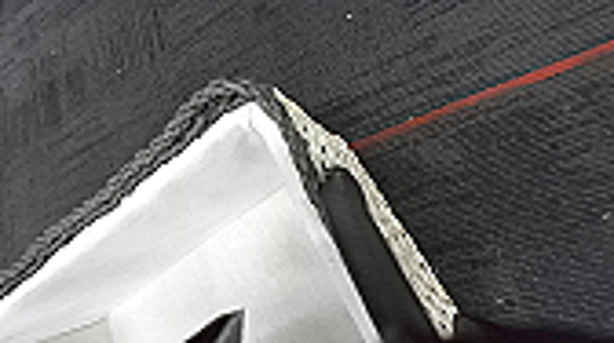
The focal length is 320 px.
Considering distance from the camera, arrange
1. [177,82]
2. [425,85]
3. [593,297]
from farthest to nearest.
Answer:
[177,82], [425,85], [593,297]

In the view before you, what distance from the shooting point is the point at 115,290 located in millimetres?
336

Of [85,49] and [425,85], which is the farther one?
[85,49]

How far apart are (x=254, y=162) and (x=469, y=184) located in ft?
0.599

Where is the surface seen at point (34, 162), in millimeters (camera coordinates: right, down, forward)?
(-454, -21, 547)

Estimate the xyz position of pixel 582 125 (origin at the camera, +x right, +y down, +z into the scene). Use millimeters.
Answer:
(218, -37, 243)

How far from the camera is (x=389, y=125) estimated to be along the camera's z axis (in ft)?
0.996

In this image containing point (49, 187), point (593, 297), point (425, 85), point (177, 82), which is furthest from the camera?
point (49, 187)

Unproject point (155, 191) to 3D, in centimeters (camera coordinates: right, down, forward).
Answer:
(-9.0, 1.1, 20.0)

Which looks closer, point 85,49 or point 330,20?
point 330,20

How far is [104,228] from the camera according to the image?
0.215 metres

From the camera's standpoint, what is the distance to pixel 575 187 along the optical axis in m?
0.240

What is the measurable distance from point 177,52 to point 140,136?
0.126 m

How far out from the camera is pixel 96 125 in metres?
0.487

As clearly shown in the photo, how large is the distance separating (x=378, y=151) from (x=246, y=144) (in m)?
0.152

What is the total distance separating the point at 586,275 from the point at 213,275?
1.049 ft

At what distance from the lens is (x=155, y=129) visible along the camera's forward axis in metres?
0.433

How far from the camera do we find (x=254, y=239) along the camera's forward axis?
0.317 metres

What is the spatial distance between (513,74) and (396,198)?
0.465 feet

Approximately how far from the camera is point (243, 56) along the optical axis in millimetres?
385

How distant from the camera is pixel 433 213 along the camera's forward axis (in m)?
0.279

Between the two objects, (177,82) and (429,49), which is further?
(177,82)

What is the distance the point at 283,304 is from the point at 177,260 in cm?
13.0
